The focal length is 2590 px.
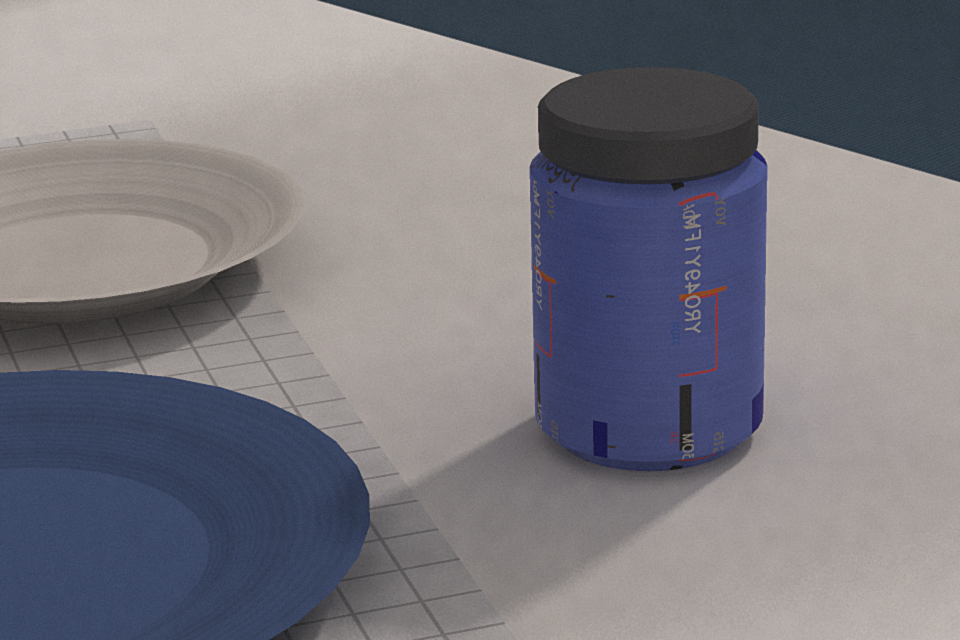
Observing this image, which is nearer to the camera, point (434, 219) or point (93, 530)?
point (93, 530)

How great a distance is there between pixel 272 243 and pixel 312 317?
1.10 inches

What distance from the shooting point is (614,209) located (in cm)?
70.2

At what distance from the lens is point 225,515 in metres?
0.704

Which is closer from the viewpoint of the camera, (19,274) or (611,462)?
(611,462)

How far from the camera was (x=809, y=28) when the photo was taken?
144.73 inches

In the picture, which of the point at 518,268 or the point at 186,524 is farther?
the point at 518,268

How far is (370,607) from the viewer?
0.668m

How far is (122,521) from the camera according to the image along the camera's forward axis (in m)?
0.708

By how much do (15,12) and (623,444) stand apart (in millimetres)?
557

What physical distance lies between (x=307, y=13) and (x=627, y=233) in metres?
0.501

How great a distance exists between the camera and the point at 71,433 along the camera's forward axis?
0.749 metres

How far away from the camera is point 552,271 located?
0.723 meters

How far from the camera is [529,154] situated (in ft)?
3.249

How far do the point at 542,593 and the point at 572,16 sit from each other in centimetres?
313.6

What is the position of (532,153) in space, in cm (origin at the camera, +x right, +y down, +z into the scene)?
(2.0, -6.4, 99.1)

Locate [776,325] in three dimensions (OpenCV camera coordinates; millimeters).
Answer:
(95, 2, 831)

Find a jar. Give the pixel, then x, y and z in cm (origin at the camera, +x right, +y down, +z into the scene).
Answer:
(648, 267), at (4.6, -1.4, 70.7)
